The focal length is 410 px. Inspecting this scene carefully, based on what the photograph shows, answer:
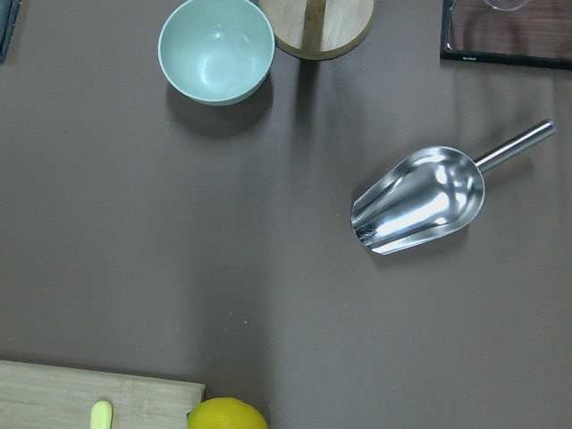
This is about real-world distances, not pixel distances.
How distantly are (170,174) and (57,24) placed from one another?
0.26m

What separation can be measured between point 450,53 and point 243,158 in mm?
284

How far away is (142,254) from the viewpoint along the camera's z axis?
0.49 meters

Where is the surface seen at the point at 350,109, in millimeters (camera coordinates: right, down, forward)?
(79, -128, 512)

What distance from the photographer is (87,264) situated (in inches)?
19.48

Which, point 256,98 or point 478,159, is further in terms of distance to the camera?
point 256,98

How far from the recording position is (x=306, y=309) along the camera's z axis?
0.48m

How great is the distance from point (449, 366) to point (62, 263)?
46.6 centimetres

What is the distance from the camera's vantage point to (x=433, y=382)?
0.46 m

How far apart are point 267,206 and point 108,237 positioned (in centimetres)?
19.6

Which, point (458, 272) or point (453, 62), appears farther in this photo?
point (453, 62)

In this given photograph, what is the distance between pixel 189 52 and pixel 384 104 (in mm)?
248

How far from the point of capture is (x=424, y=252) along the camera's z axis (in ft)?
1.58

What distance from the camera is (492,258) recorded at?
1.562 feet

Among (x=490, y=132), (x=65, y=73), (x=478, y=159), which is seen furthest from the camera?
(x=65, y=73)

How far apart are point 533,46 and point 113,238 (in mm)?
564

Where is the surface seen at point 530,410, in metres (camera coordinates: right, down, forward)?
(0.266, 0.216, 0.450)

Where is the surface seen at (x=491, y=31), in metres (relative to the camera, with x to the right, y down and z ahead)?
(0.254, -0.226, 0.513)

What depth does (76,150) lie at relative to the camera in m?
0.52

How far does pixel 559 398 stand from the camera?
1.478 feet

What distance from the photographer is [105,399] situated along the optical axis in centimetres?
45.4

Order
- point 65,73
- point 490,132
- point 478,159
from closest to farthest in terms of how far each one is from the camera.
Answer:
point 478,159 < point 490,132 < point 65,73

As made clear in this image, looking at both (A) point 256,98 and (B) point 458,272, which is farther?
(A) point 256,98
